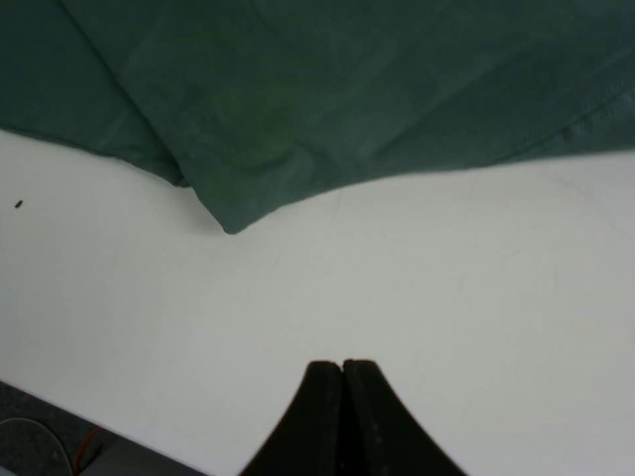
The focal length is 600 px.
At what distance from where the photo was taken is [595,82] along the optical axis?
263mm

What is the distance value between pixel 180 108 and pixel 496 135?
16.6cm

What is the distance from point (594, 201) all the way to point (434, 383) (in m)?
0.110

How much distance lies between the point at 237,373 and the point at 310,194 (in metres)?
0.104

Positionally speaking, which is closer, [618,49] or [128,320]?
[618,49]

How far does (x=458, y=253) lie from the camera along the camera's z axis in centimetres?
28.2

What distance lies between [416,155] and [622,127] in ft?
0.289

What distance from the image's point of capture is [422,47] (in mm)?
287

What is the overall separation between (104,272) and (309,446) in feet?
0.964

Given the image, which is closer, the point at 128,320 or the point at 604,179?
the point at 604,179

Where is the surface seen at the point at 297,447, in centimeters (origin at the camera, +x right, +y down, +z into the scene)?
(-0.3, 2.9, 8.3)

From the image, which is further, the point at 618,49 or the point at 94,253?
the point at 94,253

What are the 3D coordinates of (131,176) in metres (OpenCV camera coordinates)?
(-0.106, -0.035, 0.345)

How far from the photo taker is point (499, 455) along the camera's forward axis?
0.273 meters

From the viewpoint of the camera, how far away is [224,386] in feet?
1.054

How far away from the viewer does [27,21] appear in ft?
1.222

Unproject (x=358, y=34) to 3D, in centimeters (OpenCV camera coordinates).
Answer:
(2.0, -10.0, 29.7)

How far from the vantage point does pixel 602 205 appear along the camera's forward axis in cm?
26.2

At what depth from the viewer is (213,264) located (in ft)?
1.070

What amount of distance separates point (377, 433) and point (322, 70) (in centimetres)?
24.3

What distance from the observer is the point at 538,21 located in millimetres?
272
